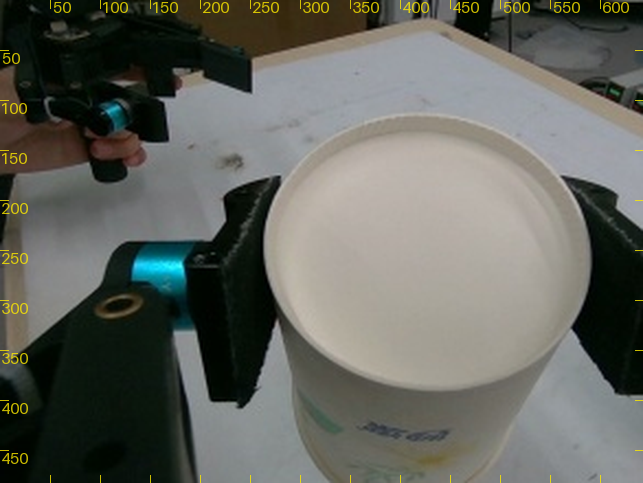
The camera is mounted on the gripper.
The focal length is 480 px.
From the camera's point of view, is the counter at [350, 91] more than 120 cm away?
No.
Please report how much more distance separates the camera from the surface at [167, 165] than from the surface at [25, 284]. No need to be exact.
9 cm.
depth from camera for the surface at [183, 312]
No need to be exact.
8 cm.
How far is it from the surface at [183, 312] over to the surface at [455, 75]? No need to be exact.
52 cm.
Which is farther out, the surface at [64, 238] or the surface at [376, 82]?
The surface at [376, 82].
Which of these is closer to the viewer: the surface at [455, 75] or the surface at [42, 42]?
The surface at [42, 42].
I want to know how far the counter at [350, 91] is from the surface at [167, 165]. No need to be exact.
21 cm.
